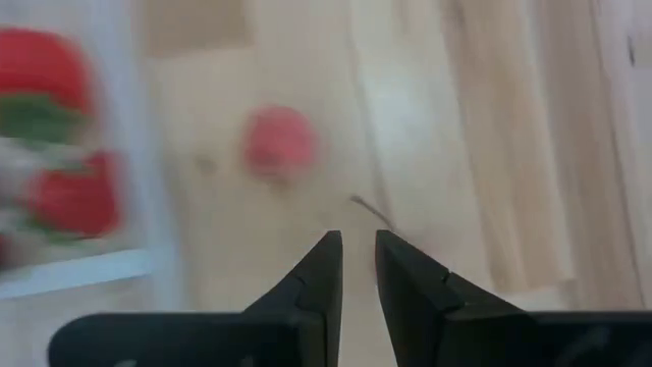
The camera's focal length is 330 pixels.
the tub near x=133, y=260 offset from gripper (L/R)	left: 9.5 centimeters
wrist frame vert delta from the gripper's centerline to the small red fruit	up: 2.5 centimeters
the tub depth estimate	14.3 centimeters
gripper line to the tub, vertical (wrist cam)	down: 2.5 centimeters
